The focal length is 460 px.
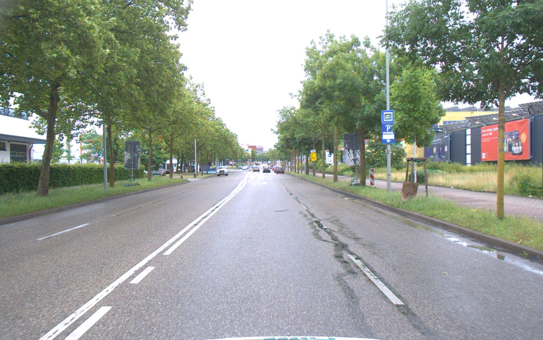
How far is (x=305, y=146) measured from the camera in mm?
62043

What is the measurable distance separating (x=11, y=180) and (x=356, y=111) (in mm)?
20499

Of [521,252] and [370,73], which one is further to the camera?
[370,73]

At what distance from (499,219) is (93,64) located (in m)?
12.4

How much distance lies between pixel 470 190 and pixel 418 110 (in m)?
8.92

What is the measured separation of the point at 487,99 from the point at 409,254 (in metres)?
6.05

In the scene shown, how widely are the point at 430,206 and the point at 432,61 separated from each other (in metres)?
4.61

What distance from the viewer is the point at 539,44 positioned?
10.5m

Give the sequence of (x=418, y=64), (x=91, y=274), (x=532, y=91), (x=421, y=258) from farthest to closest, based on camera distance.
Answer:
(x=418, y=64) → (x=532, y=91) → (x=421, y=258) → (x=91, y=274)

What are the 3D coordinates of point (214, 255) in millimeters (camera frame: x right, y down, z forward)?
(-1068, 1461, 7913)

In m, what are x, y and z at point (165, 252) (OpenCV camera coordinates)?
(-1.97, 1.46, 8.17)

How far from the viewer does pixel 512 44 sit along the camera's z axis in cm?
1125

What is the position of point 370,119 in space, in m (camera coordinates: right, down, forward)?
(5.23, -2.52, 25.20)

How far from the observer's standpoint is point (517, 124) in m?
39.2

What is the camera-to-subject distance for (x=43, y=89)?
23.3 metres

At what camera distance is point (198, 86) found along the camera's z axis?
2082 inches

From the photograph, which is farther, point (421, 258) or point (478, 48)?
point (478, 48)

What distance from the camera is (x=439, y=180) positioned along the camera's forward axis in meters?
31.0

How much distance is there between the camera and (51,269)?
7.12 metres

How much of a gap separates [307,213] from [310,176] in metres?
40.5

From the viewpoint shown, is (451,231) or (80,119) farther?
(80,119)

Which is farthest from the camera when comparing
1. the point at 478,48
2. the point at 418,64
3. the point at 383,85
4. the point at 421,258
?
the point at 383,85

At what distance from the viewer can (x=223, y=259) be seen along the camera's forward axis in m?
7.61
